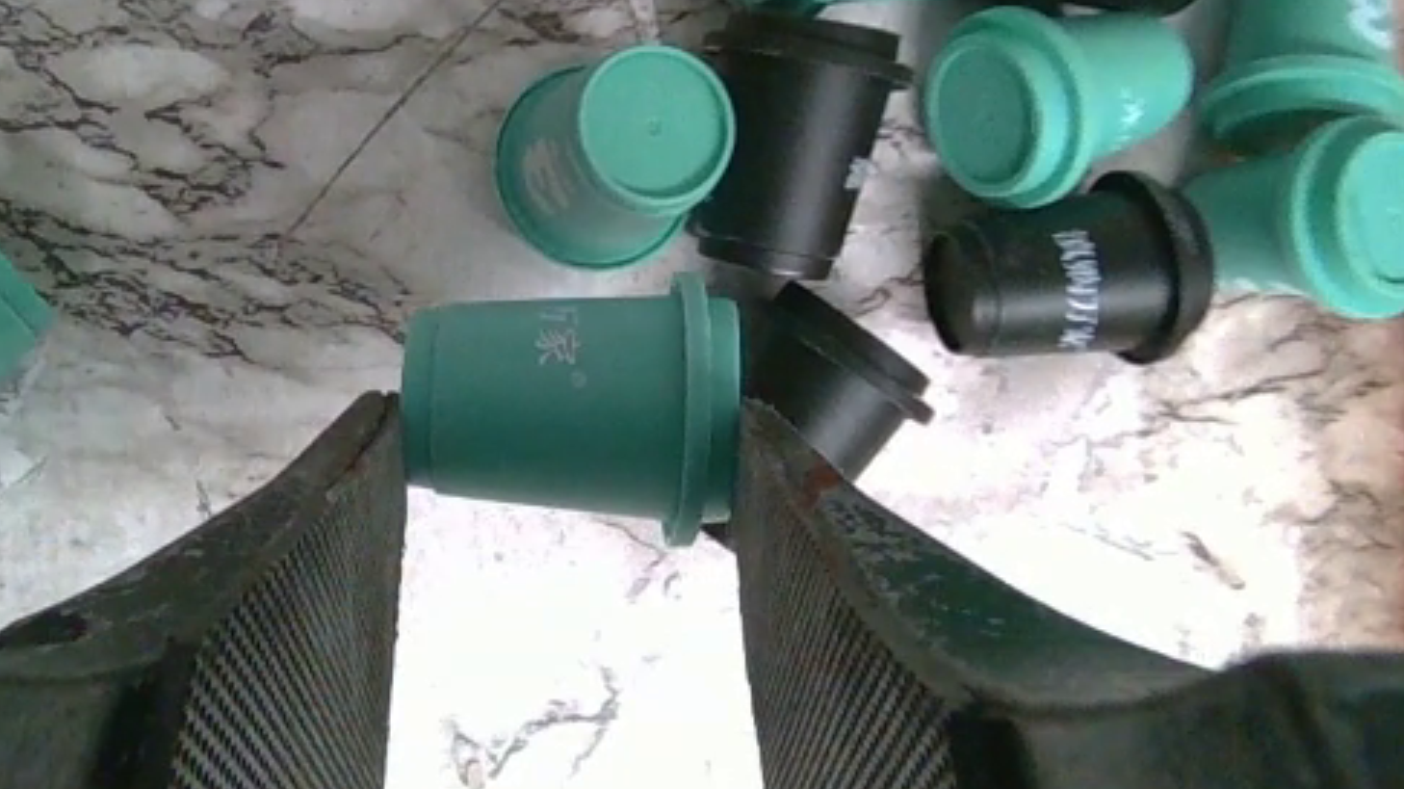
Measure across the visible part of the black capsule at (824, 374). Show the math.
Actual span ~ 3.2 cm
Edge pixels: (748, 308), (894, 435)
Span in the image = sqrt((894 - 748)**2 + (435 - 308)**2) = 194 px
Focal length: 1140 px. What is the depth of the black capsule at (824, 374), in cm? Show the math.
Depth = focal length * actual span / span in the image = 1140 * 3.2 / 194 = 18.8 cm
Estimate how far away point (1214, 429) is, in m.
0.24
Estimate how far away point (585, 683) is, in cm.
20.3
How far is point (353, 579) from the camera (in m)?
0.10
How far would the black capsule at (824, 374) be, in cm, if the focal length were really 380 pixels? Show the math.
Depth = focal length * actual span / span in the image = 380 * 3.2 / 194 = 6.3 cm
